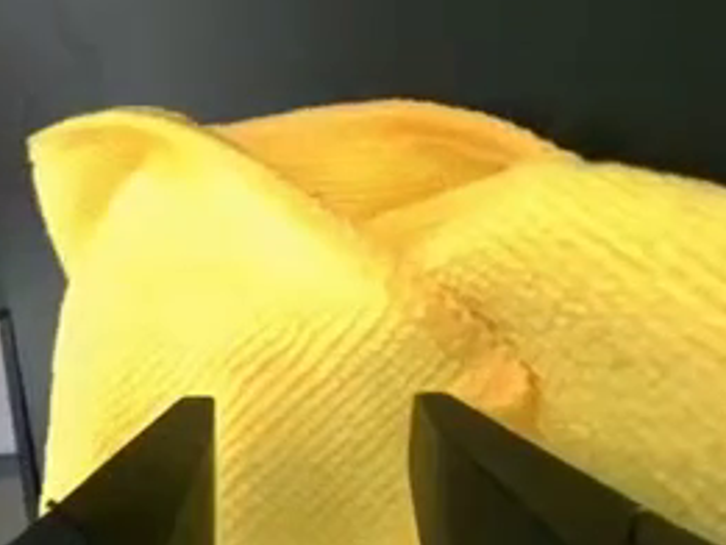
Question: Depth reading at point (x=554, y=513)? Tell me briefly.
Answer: Point (x=554, y=513) sits 7.6 centimetres from the camera.

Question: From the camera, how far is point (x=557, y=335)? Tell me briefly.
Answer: The depth of point (x=557, y=335) is 10.2 centimetres.

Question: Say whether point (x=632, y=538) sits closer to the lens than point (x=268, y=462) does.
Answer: Yes

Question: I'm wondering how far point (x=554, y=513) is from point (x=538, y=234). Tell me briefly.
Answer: As the crow flies, point (x=538, y=234) to point (x=554, y=513) is 3.6 centimetres.

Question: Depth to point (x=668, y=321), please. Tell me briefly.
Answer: Along the camera's viewing axis, point (x=668, y=321) is 9.6 centimetres out.

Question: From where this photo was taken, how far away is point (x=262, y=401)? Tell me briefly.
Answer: The camera's distance to point (x=262, y=401) comes out to 11.0 centimetres.

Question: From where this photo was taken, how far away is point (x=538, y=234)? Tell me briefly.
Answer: Point (x=538, y=234) appears at a camera distance of 10.3 centimetres.

